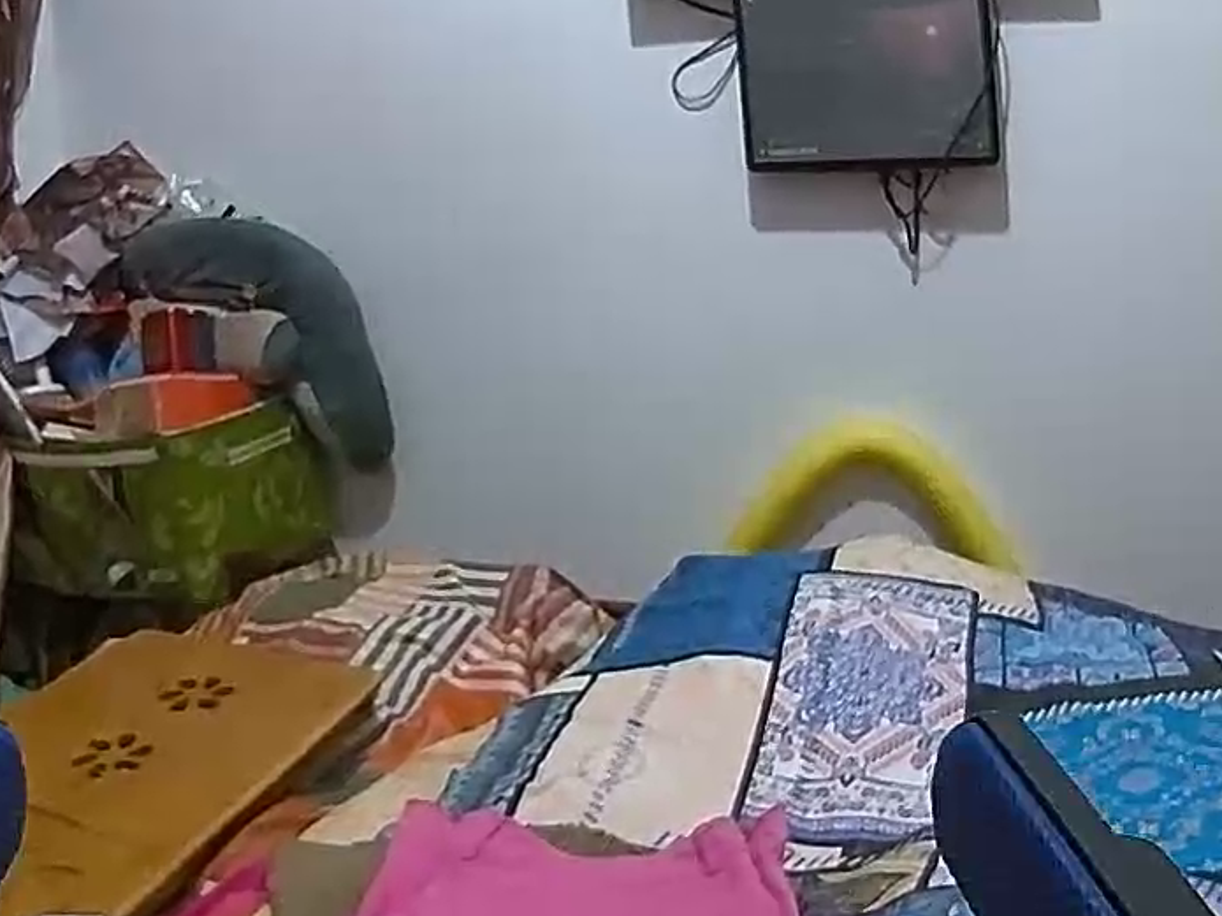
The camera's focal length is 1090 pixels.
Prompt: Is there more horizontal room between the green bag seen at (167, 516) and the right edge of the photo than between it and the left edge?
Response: Yes

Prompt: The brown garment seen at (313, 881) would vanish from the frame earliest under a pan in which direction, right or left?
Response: Right

